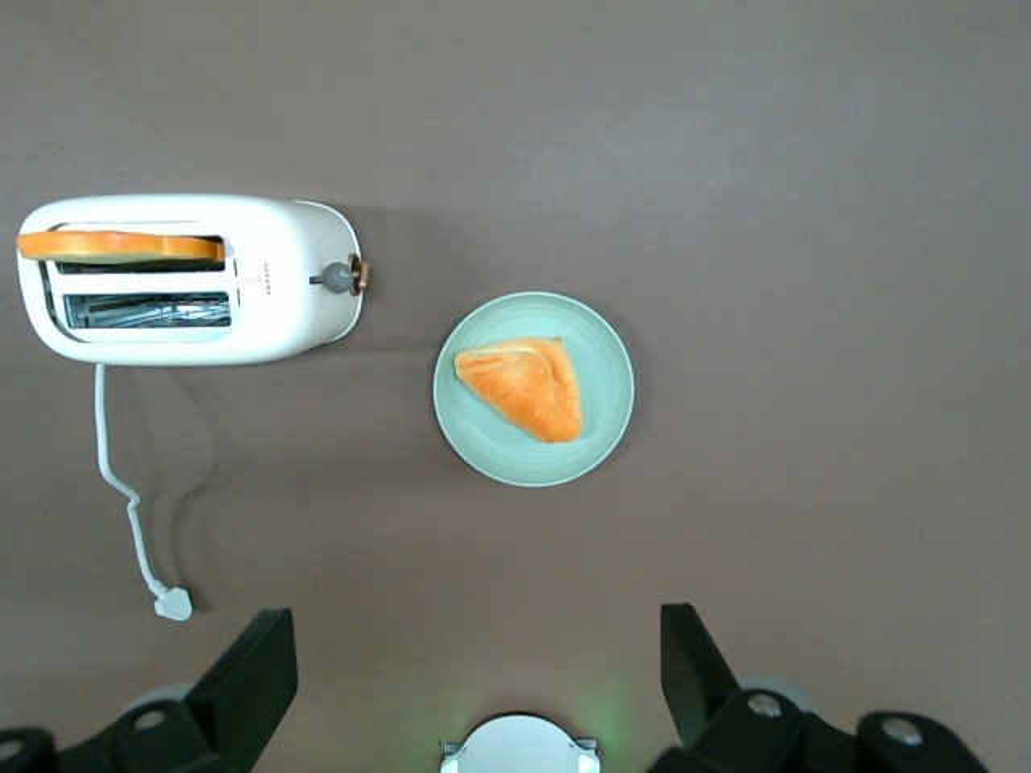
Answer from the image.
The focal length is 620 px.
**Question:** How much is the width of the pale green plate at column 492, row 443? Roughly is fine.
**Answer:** 0.20 metres.

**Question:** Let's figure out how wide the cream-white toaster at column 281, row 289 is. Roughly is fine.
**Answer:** 0.13 metres.

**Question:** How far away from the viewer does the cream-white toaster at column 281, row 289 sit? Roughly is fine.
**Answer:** 0.46 metres.

